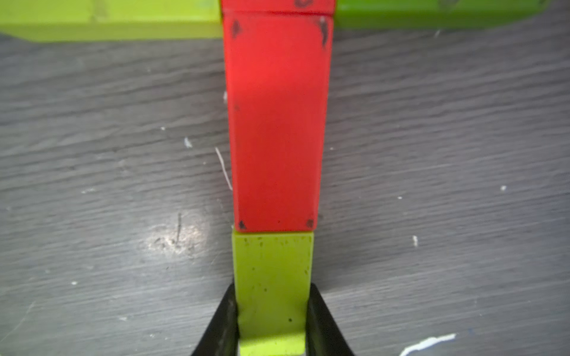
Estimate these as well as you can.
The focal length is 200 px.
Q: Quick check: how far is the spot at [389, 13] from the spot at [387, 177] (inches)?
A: About 2 inches.
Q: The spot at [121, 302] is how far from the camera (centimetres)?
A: About 9 centimetres.
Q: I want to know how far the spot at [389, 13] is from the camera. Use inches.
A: About 2 inches.
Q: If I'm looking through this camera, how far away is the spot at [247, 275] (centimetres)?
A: About 7 centimetres.
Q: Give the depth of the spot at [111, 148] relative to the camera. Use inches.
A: About 3 inches.
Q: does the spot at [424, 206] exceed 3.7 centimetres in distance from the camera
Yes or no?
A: Yes.
